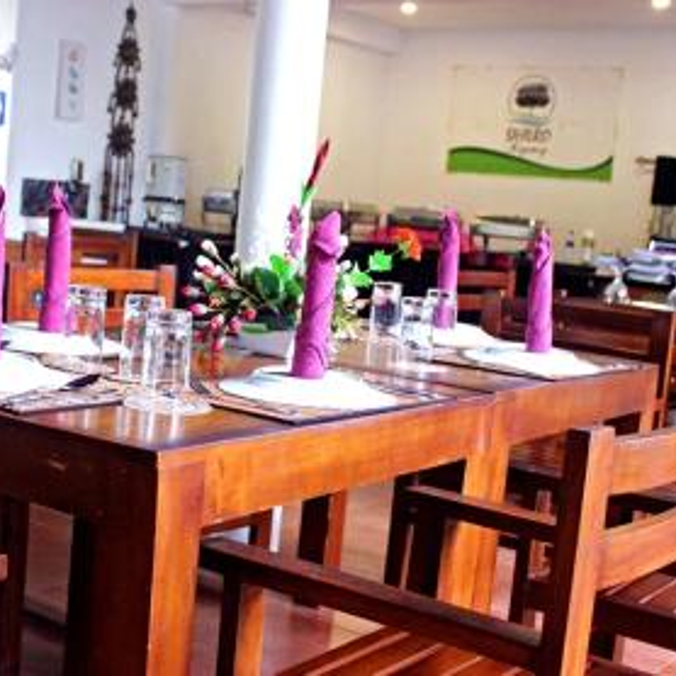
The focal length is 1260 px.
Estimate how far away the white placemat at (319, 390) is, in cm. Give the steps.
Edges: (217, 384), (396, 396)
Actual span ≈ 29.5 cm
Apparent span = sqrt((396 - 217)^2 + (396 - 384)^2) = 179 px
Depth = focal length * actual span / apparent span = 1260 * 29.5 / 179 = 207.7 cm
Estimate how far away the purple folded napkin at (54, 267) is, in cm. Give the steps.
Edges: (59, 184), (53, 332)
Actual span ≈ 29.4 cm
Apparent span = sqrt((59 - 53)^2 + (332 - 184)^2) = 148 px
Depth = focal length * actual span / apparent span = 1260 * 29.4 / 148 = 250.3 cm
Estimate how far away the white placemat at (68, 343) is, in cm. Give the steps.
Edges: (2, 336), (120, 350)
Actual span ≈ 23.0 cm
Apparent span = sqrt((120 - 2)^2 + (350 - 336)^2) = 119 px
Depth = focal length * actual span / apparent span = 1260 * 23.0 / 119 = 243.5 cm
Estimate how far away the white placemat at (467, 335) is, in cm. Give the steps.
Edges: (432, 341), (502, 341)
Actual span ≈ 16.5 cm
Apparent span = 502 - 432 = 70 px
Depth = focal length * actual span / apparent span = 1260 * 16.5 / 70 = 297.0 cm
